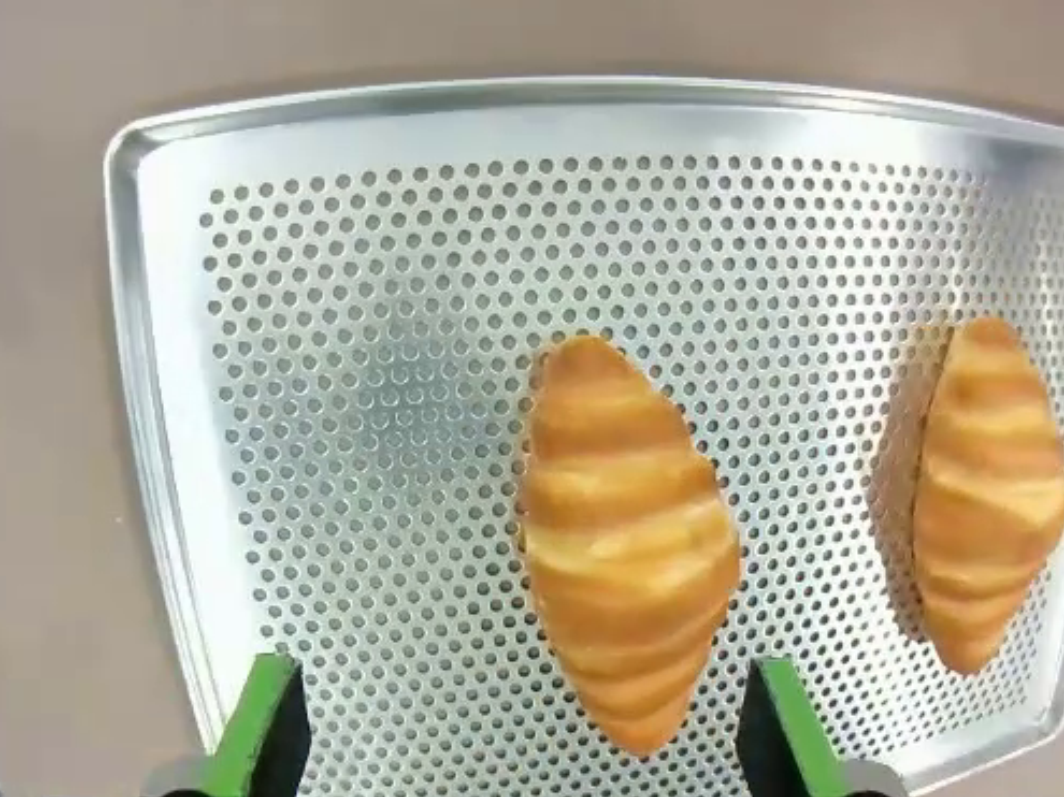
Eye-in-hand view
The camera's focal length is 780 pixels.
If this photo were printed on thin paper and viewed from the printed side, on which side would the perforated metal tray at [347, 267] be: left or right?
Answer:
left
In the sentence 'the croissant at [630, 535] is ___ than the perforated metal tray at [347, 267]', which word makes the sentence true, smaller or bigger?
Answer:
smaller
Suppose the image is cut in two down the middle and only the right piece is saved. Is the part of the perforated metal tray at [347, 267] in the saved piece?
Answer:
no
